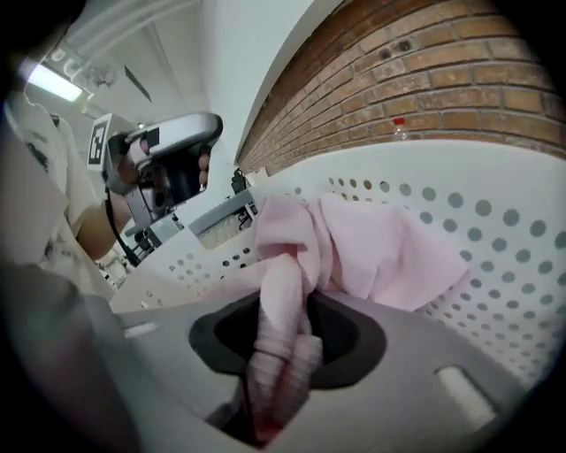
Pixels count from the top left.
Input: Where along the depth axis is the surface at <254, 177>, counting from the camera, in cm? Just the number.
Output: 182
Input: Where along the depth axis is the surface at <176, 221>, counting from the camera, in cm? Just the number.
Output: 335
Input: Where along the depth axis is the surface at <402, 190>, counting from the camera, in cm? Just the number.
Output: 7
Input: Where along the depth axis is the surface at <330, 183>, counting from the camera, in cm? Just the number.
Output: 14
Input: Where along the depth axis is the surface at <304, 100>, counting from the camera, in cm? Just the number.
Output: 57
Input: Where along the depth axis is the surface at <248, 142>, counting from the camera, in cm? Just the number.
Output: 180
